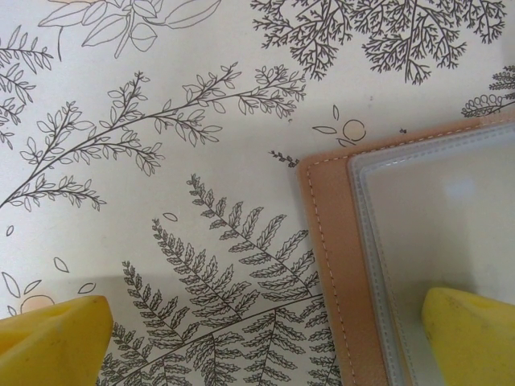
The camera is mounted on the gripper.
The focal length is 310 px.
Which way, and how far, should the hand shift sideways to be centered on the salmon-brown leather wallet?
Right 0.019 m
Relative to the claw's center line in the wrist camera, how far up or down is the salmon-brown leather wallet?
1: down 0.032 m
2: up 0.032 m
2
What's the along-axis gap between the gripper tips and the salmon-brown leather wallet?
1: 0.024 m
2: 0.012 m
3: 0.046 m
1
